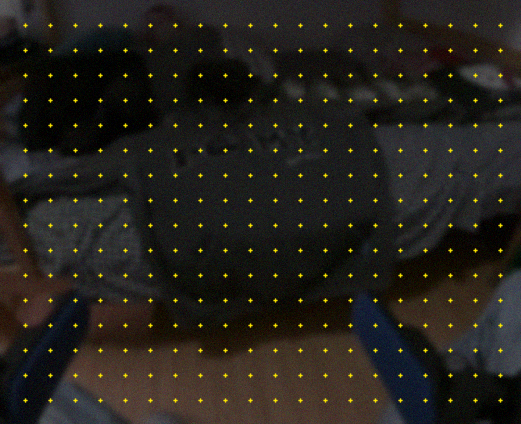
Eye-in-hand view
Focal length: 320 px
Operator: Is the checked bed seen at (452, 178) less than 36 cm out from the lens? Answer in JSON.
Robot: {"value": false}
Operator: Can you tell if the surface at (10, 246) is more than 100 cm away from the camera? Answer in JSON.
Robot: {"value": false}
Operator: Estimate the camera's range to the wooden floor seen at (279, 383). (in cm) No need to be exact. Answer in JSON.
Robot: {"value_cm": 73}
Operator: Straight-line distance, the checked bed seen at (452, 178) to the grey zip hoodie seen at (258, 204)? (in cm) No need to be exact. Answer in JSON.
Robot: {"value_cm": 47}
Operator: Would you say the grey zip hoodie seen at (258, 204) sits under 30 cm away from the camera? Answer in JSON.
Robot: {"value": false}
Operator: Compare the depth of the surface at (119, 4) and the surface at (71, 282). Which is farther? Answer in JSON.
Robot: {"value": "surface at (119, 4)"}
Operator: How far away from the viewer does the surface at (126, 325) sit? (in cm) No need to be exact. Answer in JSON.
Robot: {"value_cm": 87}
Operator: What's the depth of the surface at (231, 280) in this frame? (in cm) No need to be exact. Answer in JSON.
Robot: {"value_cm": 62}
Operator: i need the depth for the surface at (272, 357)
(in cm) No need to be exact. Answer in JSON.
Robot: {"value_cm": 79}
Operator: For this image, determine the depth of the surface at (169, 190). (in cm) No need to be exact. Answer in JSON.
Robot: {"value_cm": 60}
